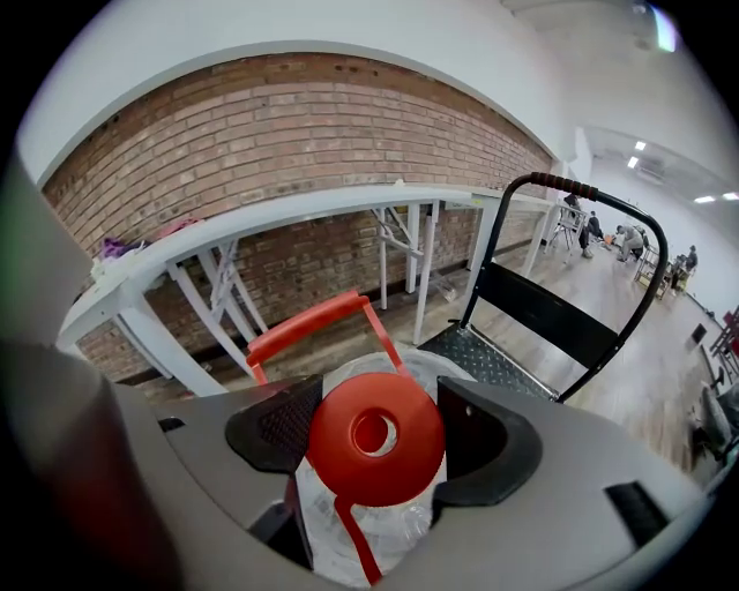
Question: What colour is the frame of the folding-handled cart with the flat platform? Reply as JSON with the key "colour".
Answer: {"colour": "black"}

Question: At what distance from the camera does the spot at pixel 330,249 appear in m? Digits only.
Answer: 0.932

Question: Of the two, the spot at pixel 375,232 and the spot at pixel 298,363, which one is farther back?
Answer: spot at pixel 375,232

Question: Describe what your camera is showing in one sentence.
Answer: My gripper is holding a round red object with a hole in its middle, in a large room with a brick wall, white tables, a platform cart and some people in the background.

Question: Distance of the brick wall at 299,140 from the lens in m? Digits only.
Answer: 0.587

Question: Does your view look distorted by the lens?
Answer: Yes, it has strong fisheye distortion, with straight edges bending and the corners going dark.

